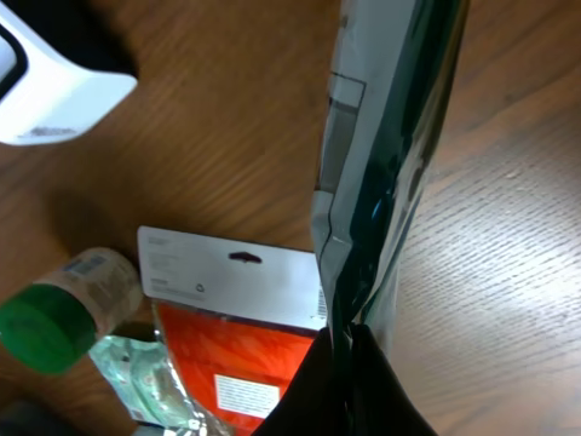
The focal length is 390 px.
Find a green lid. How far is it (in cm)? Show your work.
Location: (42, 320)
Edge pixels: (15, 297), (76, 359)
Size in pixels = √((76 - 15)² + (359 - 297)²) = 87 px
True size ≈ 6.2 cm
Depth = focal length × true size / size in pixels = 390 × 6.2 / 87 = 27.8 cm
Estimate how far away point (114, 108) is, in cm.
28.7
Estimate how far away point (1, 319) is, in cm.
28.2
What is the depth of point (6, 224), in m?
0.36
